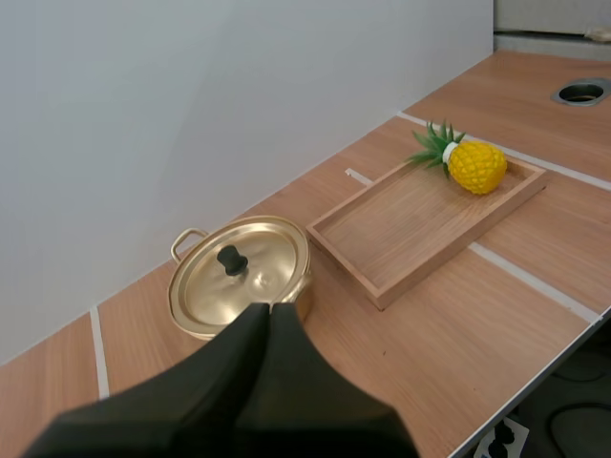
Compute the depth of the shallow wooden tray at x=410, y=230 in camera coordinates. 46.3 centimeters.
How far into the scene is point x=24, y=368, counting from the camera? 51.7 centimeters.
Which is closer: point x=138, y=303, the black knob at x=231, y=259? The black knob at x=231, y=259.
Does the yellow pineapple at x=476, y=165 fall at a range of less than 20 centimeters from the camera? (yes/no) No.
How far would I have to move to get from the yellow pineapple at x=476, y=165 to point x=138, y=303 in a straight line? 49.6 centimeters.
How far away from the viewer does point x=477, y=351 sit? 33.9 centimeters.
